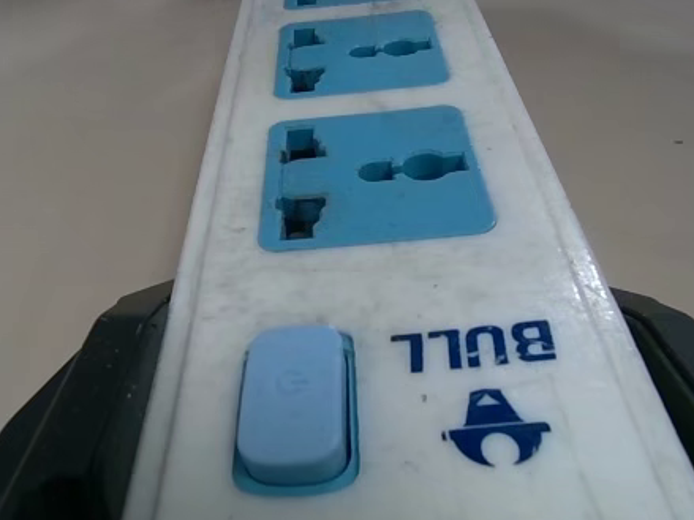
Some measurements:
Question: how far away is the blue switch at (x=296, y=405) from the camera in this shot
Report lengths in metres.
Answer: 0.06

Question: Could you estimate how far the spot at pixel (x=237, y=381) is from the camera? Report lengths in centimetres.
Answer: 7

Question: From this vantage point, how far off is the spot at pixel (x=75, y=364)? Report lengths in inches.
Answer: 3

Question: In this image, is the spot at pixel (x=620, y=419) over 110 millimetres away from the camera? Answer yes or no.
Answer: No

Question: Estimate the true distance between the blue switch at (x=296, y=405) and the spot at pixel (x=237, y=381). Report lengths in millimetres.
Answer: 9

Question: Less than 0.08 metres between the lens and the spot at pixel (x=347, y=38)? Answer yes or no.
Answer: No

